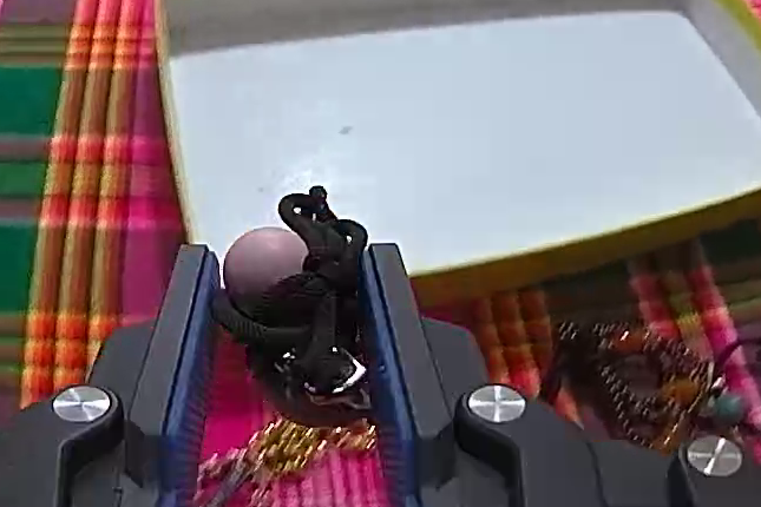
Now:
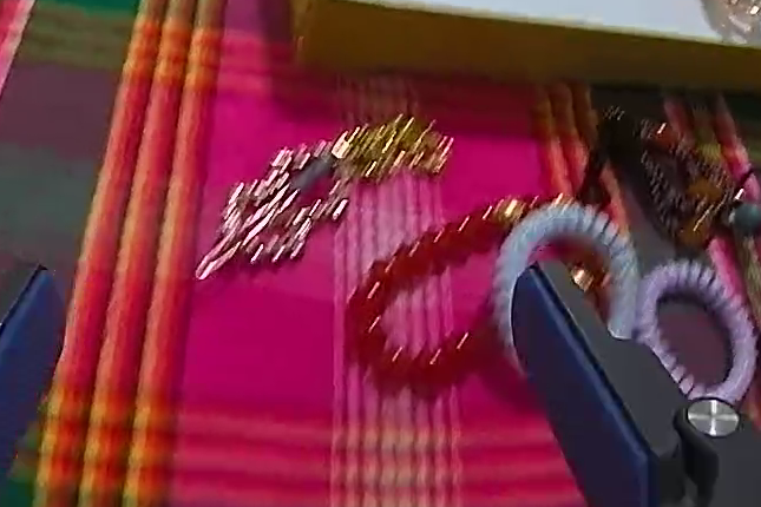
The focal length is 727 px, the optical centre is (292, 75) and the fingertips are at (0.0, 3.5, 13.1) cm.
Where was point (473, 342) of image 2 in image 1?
out of view
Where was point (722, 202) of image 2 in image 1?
[701, 394]
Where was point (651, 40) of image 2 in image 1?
[620, 234]
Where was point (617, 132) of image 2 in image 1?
[577, 351]
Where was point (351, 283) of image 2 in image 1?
out of view
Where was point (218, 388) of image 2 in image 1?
out of view
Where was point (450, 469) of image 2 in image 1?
out of view
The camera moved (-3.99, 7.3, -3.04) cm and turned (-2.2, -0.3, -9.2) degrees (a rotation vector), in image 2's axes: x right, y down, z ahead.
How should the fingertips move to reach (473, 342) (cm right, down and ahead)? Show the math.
Match in image 1: out of view, so can't triangulate
Depth ≈ 18.6 cm
Right of the camera ≈ 5.0 cm
Down from the camera ≈ 7.3 cm
From the fingertips = (right, down, depth) − fingertips = (5.0, 7.3, 18.6) − (0.0, 3.5, 13.1) = (5.0, 3.8, 5.5) cm
Between the fingers? no
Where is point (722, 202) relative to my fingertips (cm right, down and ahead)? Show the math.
Match in image 1: (701, 394)
Lens distortion: too large to triangulate
Depth ≈ 23.0 cm
Right of the camera ≈ 15.8 cm
Down from the camera ≈ 4.6 cm
From the fingertips = (right, down, depth) − fingertips = (15.8, 4.6, 23.0) − (0.0, 3.5, 13.1) = (15.8, 1.1, 9.9) cm
Between the fingers? no
